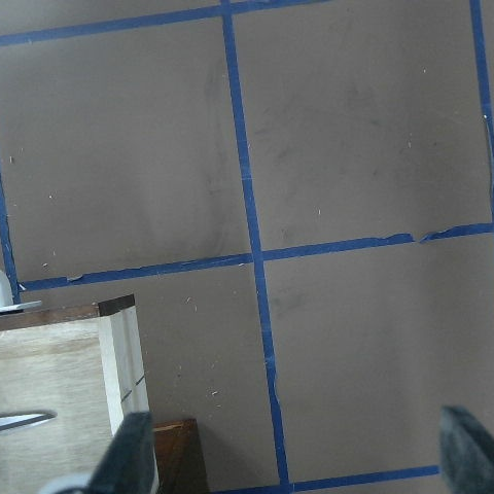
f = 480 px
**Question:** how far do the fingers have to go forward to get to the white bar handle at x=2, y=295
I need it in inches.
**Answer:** about 9.2 inches

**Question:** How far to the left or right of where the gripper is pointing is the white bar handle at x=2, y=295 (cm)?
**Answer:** left by 22.6 centimetres

